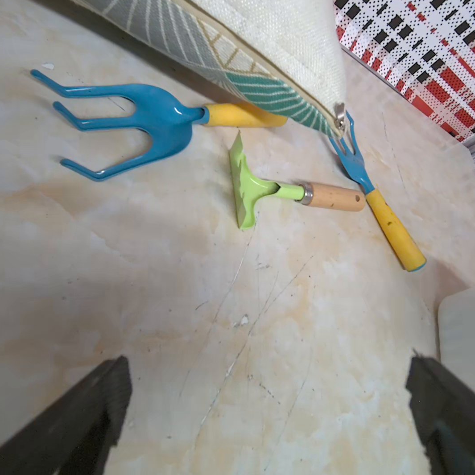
* **lateral gap from the jaws to the pillow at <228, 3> (inches):** 1 left
* **fingertip-to-yellow handle at <409, 254> distance (inches):** 12
* **TCP to the pillow along tool axis (inches):** 6
